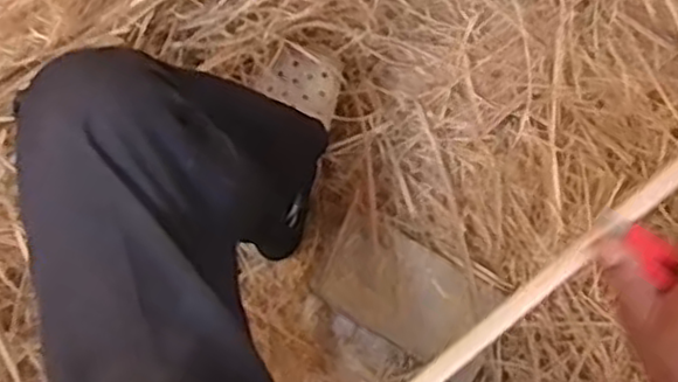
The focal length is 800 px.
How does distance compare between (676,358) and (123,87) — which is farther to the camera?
(123,87)

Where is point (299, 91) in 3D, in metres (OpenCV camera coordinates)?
(-0.045, -0.115, 0.932)

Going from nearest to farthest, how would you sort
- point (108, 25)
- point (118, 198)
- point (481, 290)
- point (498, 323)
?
1. point (498, 323)
2. point (118, 198)
3. point (108, 25)
4. point (481, 290)

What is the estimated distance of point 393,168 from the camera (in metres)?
0.915

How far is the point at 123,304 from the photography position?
1.666ft

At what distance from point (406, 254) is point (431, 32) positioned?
0.898 feet

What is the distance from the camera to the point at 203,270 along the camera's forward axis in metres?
0.538

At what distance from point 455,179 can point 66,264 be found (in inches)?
19.70

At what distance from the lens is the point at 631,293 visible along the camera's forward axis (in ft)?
1.379

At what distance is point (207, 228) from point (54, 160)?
10.7cm

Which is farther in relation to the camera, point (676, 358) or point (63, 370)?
point (63, 370)

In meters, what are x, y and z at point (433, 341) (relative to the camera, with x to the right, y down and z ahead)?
(0.100, 0.160, 0.848)

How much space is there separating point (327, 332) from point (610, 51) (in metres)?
0.457

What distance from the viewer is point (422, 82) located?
0.931 m

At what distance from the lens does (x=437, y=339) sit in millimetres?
845

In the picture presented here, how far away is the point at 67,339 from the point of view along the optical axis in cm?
51.5

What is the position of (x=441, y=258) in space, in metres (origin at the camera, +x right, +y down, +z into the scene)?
(0.113, 0.074, 0.876)

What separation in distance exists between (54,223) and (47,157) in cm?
4.1

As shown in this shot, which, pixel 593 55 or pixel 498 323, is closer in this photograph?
pixel 498 323

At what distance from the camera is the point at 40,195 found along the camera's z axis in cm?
50.2

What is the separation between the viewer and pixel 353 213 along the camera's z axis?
903 mm

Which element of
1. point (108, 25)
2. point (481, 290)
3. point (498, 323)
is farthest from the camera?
point (481, 290)

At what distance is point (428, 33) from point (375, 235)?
25.6 centimetres
